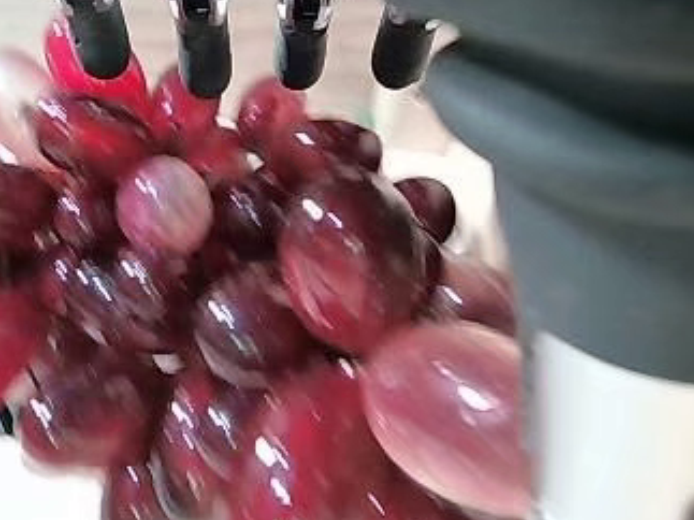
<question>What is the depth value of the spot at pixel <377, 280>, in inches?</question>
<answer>5 inches</answer>
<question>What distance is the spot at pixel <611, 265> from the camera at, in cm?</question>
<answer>7 centimetres</answer>
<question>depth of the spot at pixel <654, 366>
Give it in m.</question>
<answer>0.07 metres</answer>
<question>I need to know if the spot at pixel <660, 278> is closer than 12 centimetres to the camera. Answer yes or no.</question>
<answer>Yes</answer>
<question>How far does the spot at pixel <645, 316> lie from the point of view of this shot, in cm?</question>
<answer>7 centimetres</answer>
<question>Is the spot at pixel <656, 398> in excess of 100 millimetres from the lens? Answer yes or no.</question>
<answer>No</answer>
